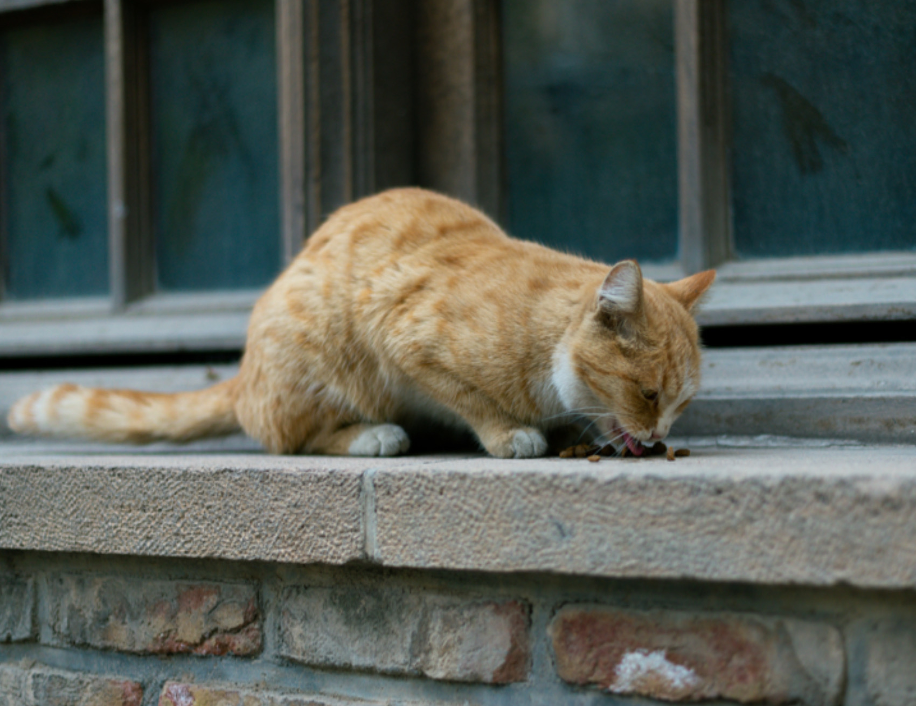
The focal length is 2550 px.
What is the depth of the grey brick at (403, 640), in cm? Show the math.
Edges: (279, 623), (529, 643)
Physical span ≈ 19.9 cm
Span in the image = √((529 - 279)² + (643 - 623)²) = 251 px
Depth = focal length · physical span / span in the image = 2550 · 19.9 / 251 = 202.2 cm
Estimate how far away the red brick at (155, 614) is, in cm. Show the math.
Edges: (47, 610), (260, 622)
Physical span ≈ 17.7 cm
Span in the image = √((260 - 47)² + (622 - 610)²) = 213 px
Depth = focal length · physical span / span in the image = 2550 · 17.7 / 213 = 211.9 cm
